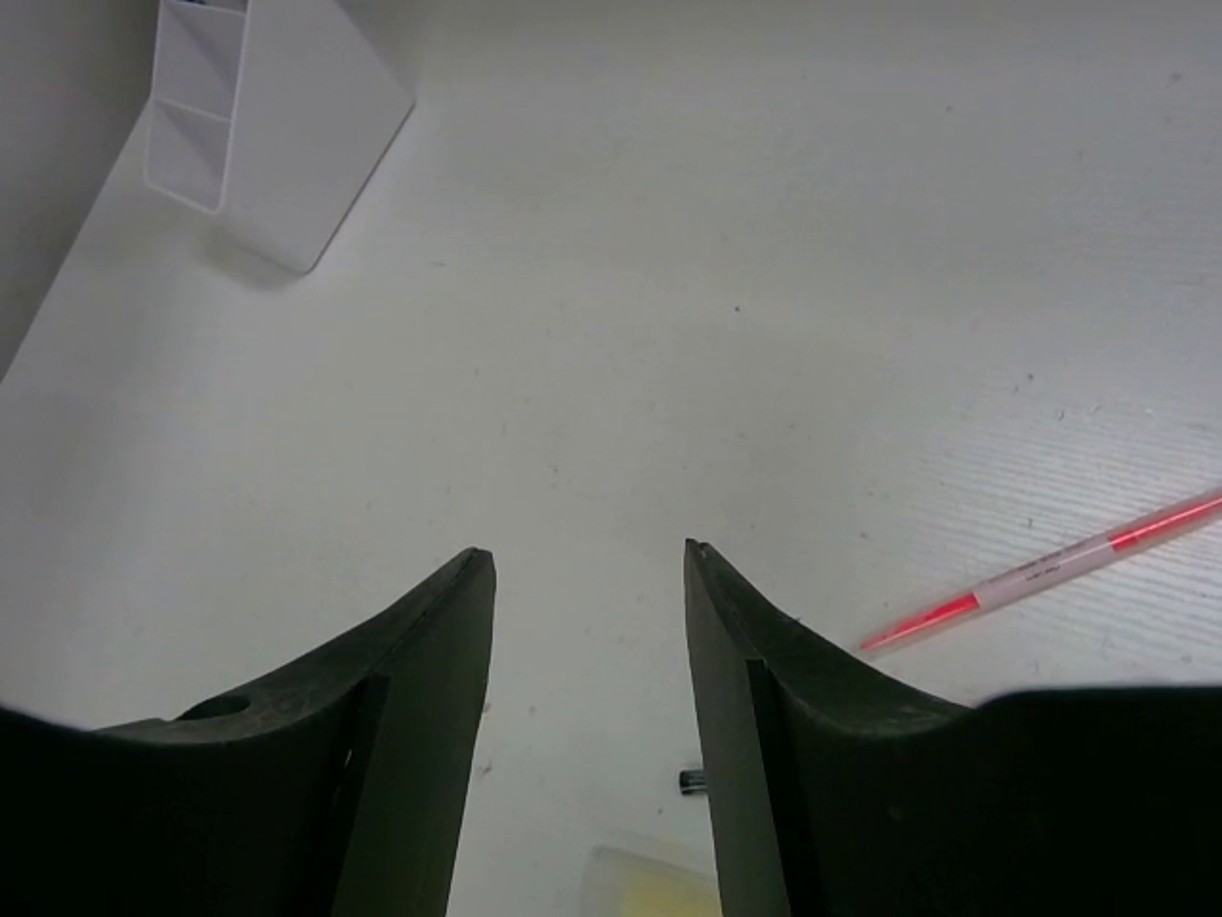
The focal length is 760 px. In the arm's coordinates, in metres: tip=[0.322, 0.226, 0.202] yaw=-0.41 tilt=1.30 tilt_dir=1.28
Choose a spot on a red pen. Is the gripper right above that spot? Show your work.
Red pen: pixel (1070, 562)
Where the gripper would land: (779, 673)
Offset right in the image ≈ 0.109 m
Offset up in the image ≈ 0.032 m
Image right, in the arm's axes = (cos(yaw), sin(yaw)) = (cos(-0.41), sin(-0.41)) = (0.917, -0.399)
Image up, in the arm's axes = (-sin(yaw), cos(yaw)) = (0.399, 0.917)
Move = offset right * image right + offset up * image up = 0.109 * (0.917, -0.399) + 0.032 * (0.399, 0.917) = (0.113, -0.014) m
Target = tip + move = (0.322, 0.226) + (0.113, -0.014) = (0.435, 0.212) m
Length of the move = sqrt(0.113^2 + (-0.014)^2) = 0.114 m
Lined up (within 0.02 m)? 0.114 >= 0.02, so no
